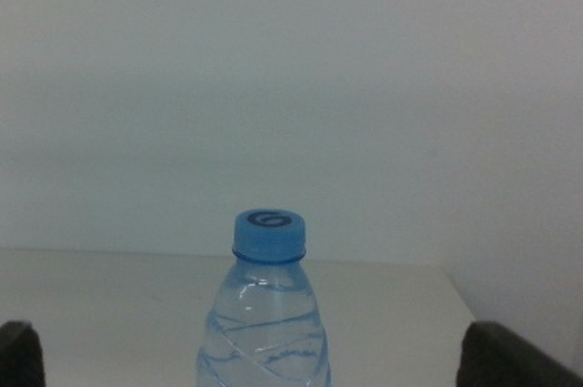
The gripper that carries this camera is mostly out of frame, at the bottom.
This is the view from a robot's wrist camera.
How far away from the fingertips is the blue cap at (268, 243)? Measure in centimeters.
Looks like 18.1 cm.

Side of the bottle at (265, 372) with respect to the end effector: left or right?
Right, judging by the image.

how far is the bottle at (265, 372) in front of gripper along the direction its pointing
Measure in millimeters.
152 mm along the approach axis.

